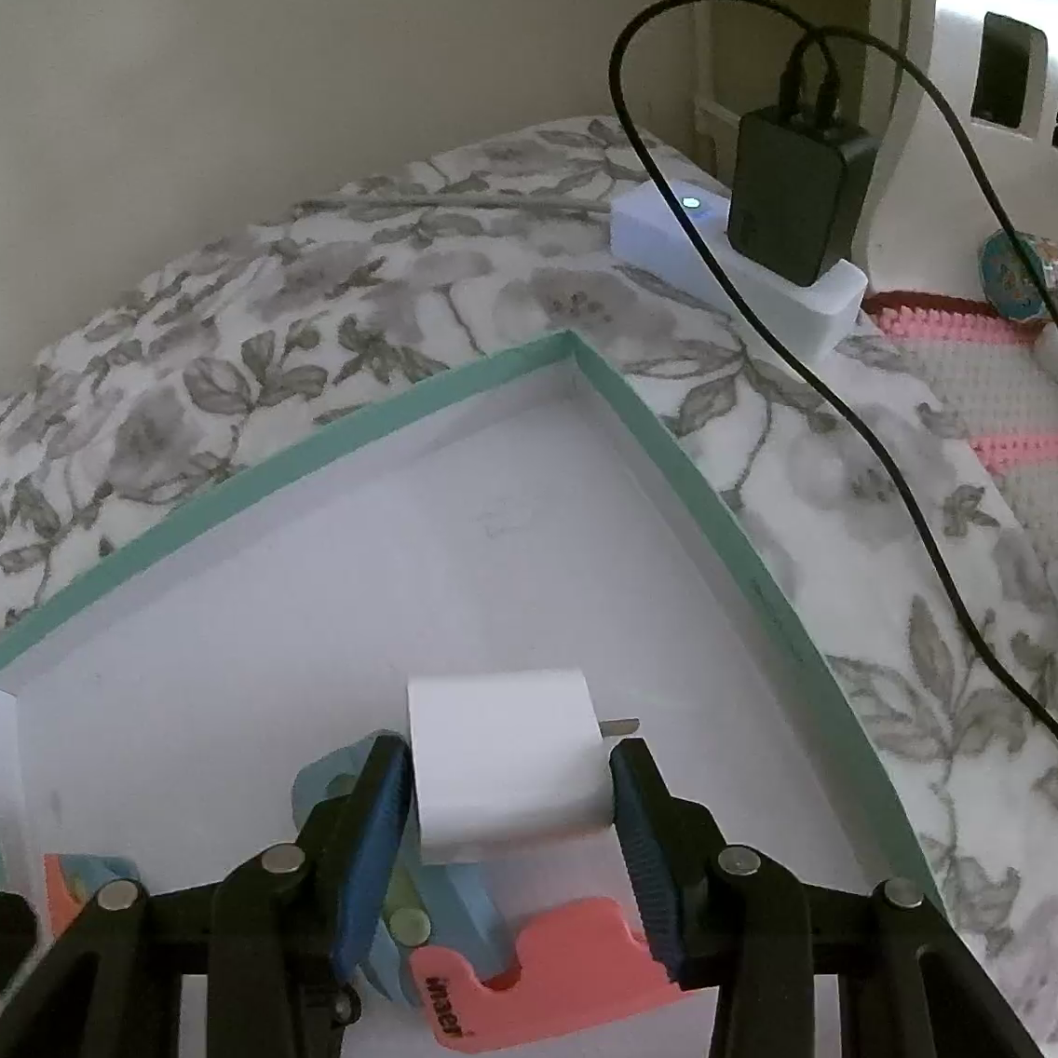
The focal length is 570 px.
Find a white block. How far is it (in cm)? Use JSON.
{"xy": [510, 752], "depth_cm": 11.3}
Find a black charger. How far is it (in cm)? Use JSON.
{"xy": [806, 164], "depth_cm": 13.1}
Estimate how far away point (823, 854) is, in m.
0.13
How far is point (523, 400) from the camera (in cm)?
19.3
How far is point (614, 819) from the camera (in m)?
0.11
